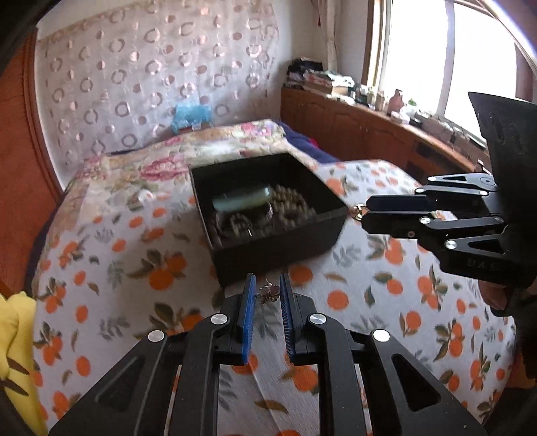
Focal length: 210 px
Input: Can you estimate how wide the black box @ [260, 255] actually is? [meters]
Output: 0.134 m
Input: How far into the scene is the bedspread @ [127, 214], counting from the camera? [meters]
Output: 0.236 m
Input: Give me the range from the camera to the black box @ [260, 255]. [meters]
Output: 0.164 m
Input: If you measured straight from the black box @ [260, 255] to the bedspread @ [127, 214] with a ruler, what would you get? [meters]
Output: 0.204 m
